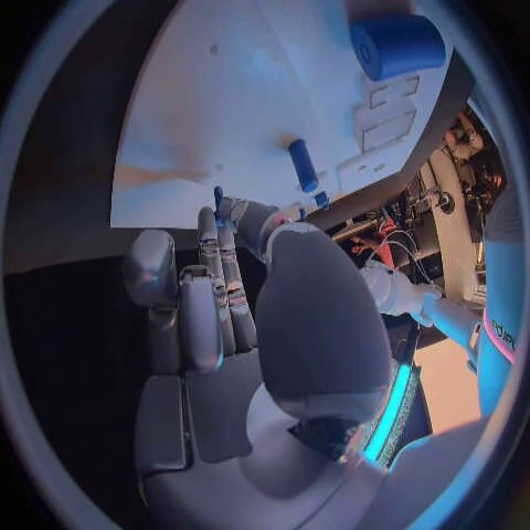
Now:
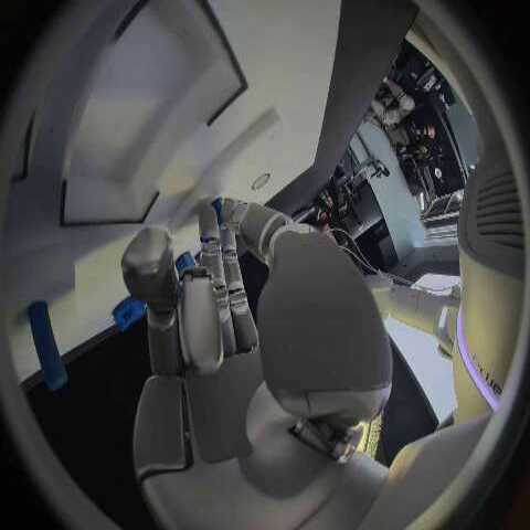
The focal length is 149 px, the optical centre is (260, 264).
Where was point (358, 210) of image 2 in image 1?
[418, 235]
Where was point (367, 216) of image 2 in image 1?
[425, 244]
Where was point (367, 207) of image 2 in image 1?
[427, 235]
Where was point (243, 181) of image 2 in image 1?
[374, 163]
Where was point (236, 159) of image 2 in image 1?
[381, 151]
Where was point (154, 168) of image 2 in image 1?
[379, 139]
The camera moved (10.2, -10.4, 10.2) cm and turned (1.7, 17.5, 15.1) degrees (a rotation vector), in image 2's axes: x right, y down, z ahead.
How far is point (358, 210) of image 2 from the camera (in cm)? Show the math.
Same point in image 1: (418, 235)
Lens distortion: too large to triangulate
Estimated depth ≈ 115.4 cm
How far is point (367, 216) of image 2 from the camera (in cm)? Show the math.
Same point in image 1: (425, 244)
Lens distortion: too large to triangulate
Estimated depth ≈ 115.0 cm
